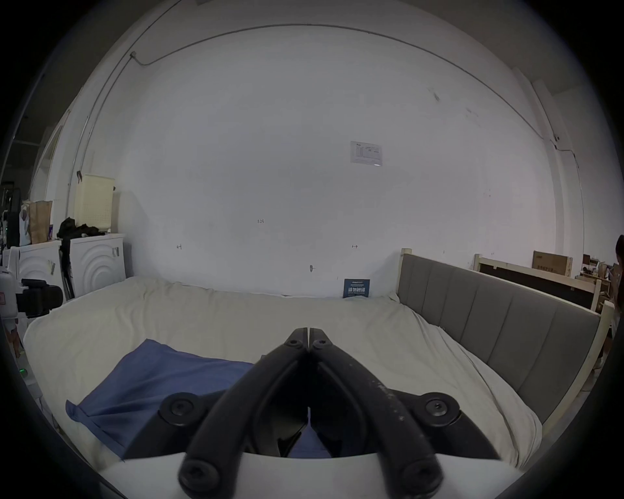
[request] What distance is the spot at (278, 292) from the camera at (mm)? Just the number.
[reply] 1182
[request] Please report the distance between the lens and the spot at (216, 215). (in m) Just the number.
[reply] 1.124
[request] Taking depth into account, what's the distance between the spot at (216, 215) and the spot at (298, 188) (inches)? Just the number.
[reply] 22.7
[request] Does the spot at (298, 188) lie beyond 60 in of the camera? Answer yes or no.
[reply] no
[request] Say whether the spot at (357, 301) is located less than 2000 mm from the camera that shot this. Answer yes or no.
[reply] yes
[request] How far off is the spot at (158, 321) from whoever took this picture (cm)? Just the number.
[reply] 57.0
